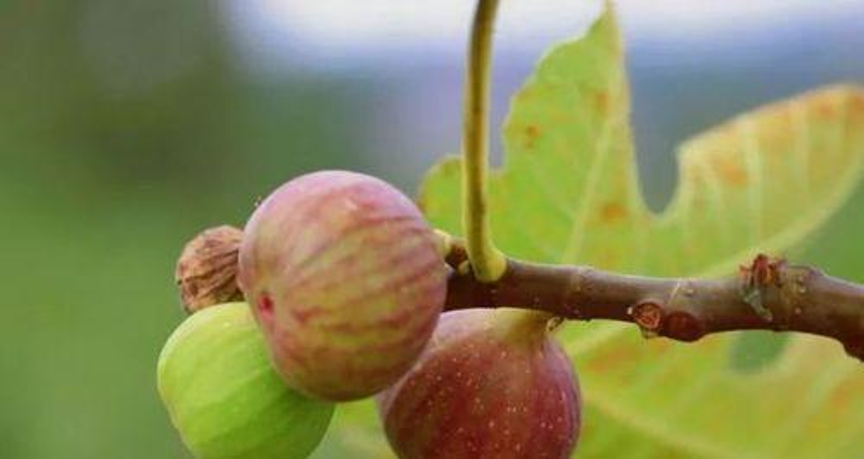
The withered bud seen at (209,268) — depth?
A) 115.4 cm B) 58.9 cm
B) 58.9 cm
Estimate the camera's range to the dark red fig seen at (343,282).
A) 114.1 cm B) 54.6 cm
B) 54.6 cm
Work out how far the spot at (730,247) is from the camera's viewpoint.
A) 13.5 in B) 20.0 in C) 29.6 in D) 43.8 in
C) 29.6 in
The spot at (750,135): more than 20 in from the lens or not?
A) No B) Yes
B) Yes
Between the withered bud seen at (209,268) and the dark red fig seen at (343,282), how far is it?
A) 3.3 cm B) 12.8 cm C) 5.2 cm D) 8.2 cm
C) 5.2 cm
